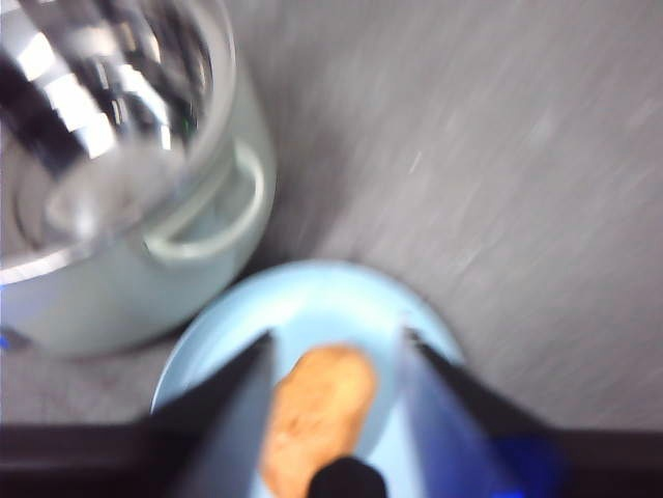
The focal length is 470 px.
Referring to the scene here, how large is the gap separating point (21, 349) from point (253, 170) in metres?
0.169

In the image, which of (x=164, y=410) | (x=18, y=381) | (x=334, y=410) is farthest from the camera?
(x=18, y=381)

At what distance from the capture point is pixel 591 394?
12.07 inches

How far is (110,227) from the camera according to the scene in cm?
21.4

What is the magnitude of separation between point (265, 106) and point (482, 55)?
0.207m

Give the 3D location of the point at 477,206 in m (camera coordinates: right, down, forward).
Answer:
(0.109, -0.032, 0.371)

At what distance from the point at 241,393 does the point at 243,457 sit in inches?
0.62

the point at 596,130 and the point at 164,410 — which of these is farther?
the point at 596,130

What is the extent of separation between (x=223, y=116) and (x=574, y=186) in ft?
0.916

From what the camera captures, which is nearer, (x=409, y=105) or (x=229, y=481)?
(x=229, y=481)

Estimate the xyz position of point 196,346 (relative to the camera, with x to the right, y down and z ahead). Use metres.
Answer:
(-0.097, 0.067, 0.318)

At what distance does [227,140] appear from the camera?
25.0 centimetres

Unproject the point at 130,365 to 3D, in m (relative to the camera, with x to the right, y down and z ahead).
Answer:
(-0.148, 0.083, 0.331)

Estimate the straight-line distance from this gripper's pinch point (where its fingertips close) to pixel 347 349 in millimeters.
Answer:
147

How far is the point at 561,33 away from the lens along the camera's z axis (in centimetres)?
44.5

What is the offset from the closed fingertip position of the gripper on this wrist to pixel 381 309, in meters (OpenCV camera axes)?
(0.030, 0.018, 0.194)

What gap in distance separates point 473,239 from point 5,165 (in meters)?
0.353

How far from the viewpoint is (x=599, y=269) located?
0.343 metres

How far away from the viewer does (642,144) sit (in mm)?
388

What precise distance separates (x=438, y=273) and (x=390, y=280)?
37mm

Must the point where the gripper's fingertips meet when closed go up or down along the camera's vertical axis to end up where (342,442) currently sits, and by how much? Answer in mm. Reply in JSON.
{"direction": "down", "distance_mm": 79}

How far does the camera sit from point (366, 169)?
0.391 metres

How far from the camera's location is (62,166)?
0.376 m

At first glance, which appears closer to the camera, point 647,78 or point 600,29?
point 647,78

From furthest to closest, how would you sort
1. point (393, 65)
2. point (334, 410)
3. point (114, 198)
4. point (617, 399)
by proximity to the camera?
point (393, 65) → point (114, 198) → point (617, 399) → point (334, 410)

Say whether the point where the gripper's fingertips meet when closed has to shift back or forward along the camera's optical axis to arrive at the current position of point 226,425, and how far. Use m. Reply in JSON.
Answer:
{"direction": "back", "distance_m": 0.049}

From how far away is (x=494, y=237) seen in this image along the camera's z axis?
35.9cm
